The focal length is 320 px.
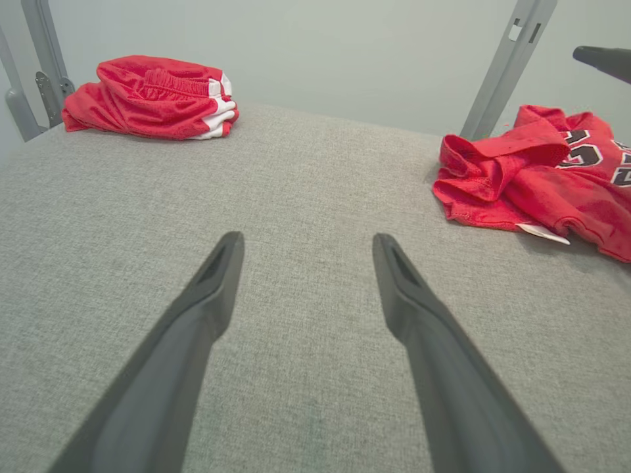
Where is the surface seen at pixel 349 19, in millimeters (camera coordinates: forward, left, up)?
(608, -68, 427)

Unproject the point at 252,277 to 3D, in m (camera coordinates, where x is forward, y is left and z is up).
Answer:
(0.206, 0.040, -0.026)

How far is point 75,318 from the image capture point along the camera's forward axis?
173mm

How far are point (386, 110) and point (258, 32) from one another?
31.8 centimetres

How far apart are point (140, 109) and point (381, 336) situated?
0.299 meters

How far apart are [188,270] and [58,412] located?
0.095m

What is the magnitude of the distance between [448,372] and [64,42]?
100.1 cm

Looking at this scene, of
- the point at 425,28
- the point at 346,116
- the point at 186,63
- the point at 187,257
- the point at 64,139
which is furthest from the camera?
the point at 346,116

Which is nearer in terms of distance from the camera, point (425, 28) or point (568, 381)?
point (568, 381)

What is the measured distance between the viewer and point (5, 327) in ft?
0.538

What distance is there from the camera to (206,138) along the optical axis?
0.324 m

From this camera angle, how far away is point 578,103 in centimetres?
66.6

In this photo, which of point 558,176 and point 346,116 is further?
point 346,116

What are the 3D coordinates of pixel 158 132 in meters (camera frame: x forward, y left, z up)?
(0.301, 0.153, 0.102)

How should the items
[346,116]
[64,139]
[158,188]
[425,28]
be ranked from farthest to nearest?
[346,116] → [425,28] → [64,139] → [158,188]

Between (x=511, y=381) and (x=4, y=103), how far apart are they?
3.081 ft

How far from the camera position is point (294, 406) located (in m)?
0.160

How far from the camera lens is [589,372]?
0.627 feet

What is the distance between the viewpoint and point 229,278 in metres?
0.087

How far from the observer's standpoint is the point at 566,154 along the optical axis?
291 mm

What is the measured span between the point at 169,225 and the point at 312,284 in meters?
0.114

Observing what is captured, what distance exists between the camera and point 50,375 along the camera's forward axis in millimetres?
153
